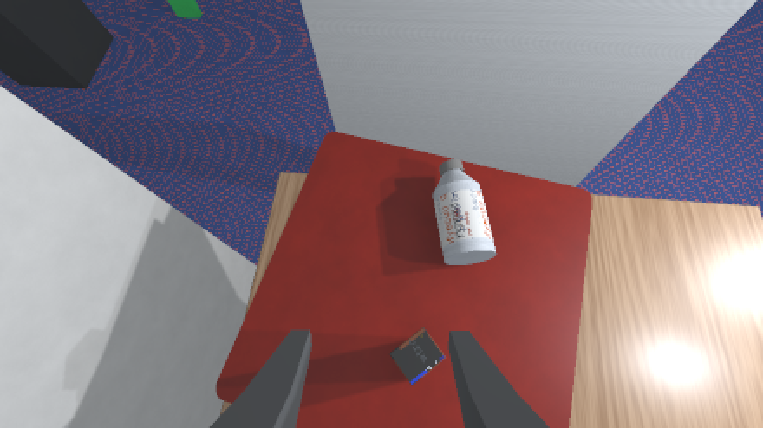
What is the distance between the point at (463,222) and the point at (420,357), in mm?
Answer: 170 mm
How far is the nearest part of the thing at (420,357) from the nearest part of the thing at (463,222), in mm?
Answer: 91 mm
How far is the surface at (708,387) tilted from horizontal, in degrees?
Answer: 0°
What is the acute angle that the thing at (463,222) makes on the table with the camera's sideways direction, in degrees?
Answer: 84°
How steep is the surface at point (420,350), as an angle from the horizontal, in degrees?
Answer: 0°
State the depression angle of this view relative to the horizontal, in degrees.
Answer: 67°
